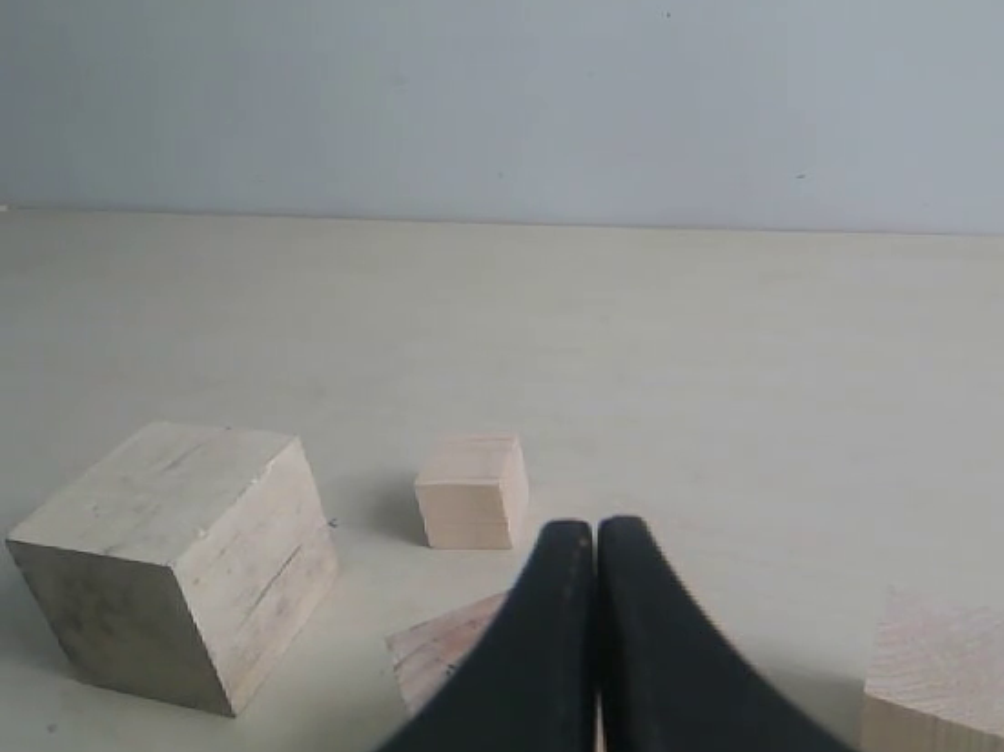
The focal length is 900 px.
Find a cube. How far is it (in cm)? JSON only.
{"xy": [179, 563], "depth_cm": 31.4}
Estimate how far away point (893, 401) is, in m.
0.485
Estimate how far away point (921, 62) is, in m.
0.612
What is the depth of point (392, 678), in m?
0.357
